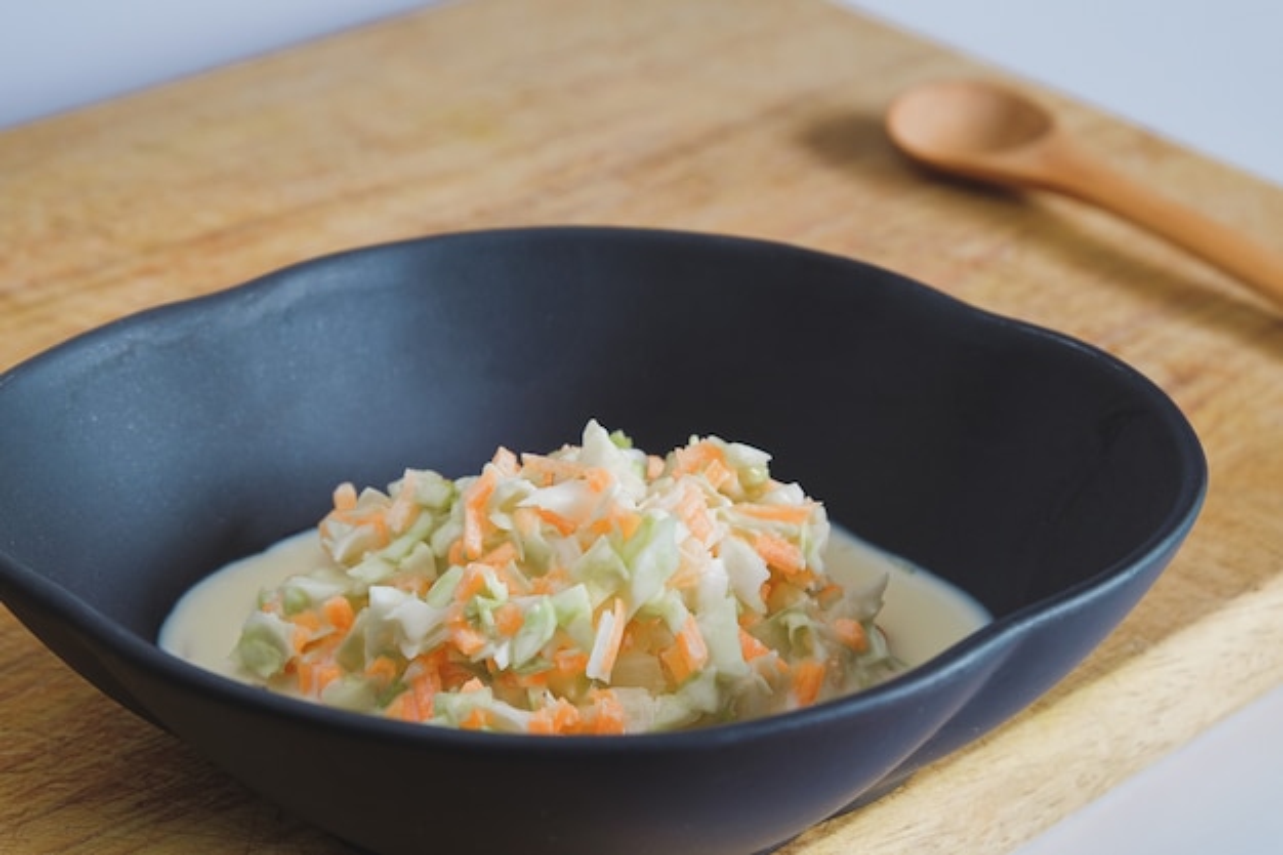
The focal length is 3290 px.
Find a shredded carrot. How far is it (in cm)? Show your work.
Pixel: (478, 511)
Edges: (470, 558), (486, 466)
Size in the image = sqrt((486 - 470)**2 + (558 - 466)**2) = 93 px
Physical size ~ 1.4 cm
Depth = focal length * physical size / size in the image = 3290 * 1.4 / 93 = 49.5 cm
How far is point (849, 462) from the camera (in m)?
0.56
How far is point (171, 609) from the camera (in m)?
0.53
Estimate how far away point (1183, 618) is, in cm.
55.3
